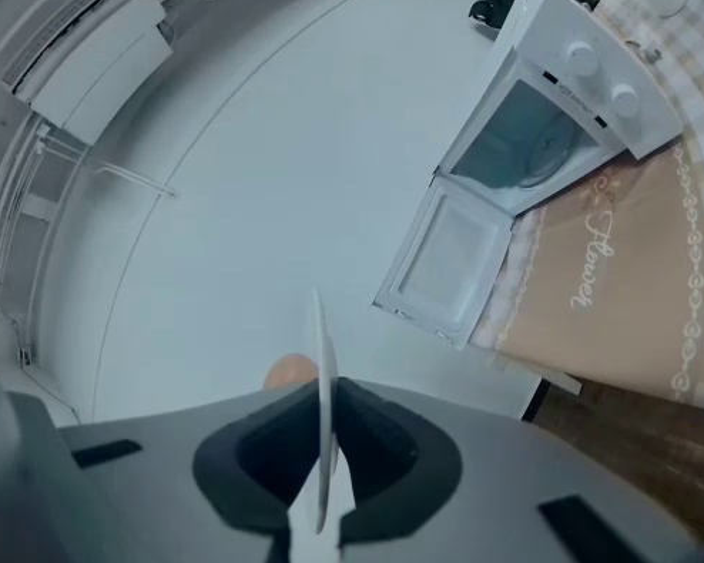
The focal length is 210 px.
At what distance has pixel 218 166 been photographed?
0.828 m

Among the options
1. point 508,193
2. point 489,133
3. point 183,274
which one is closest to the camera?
point 489,133

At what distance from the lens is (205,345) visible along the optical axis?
76.6 centimetres

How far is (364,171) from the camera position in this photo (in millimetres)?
833

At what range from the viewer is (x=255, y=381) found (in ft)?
2.503

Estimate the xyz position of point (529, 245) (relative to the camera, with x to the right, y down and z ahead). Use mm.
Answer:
(395, -75, 406)

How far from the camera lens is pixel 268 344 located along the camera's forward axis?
0.775 meters

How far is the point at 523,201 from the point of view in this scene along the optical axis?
1.368 ft

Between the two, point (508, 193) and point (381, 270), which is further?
point (381, 270)

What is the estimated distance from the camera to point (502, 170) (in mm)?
465

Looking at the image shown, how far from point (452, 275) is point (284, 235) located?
618 millimetres

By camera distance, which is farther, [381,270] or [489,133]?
[381,270]

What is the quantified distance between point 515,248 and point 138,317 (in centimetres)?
148.2

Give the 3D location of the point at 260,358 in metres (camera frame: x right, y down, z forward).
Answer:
(-0.354, 0.304, 0.770)

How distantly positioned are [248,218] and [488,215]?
84.1cm

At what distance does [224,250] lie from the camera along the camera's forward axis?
0.798 m

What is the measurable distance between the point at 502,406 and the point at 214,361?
1.246 m

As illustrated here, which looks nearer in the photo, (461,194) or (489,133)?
(489,133)

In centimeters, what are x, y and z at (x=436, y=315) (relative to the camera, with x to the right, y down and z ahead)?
(19.5, 7.9, 47.9)

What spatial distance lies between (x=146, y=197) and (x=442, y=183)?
1377 millimetres

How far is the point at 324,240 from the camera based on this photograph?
2.651 feet

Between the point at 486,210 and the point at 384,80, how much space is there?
981 millimetres

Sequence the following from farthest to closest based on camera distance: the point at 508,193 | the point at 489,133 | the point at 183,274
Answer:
the point at 183,274
the point at 508,193
the point at 489,133
